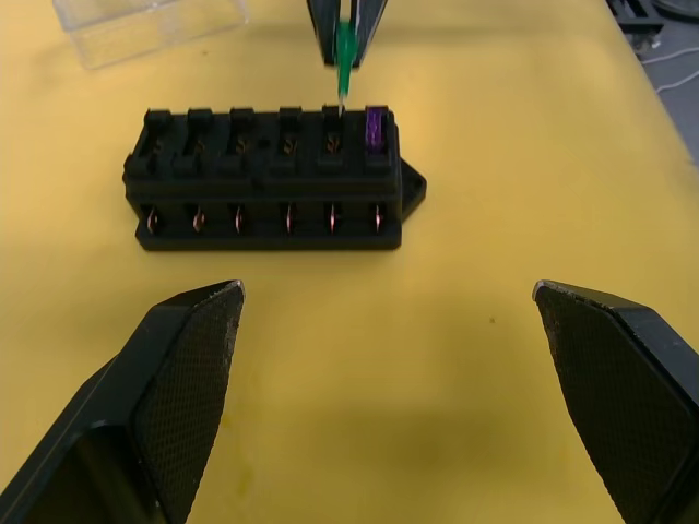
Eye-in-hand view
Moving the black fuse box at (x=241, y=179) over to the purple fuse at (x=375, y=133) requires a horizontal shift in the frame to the right.
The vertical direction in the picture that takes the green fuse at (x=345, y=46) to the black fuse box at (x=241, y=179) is down.
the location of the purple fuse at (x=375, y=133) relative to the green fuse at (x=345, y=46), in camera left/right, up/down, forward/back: 0 in right, 1 in down and 1 in forward
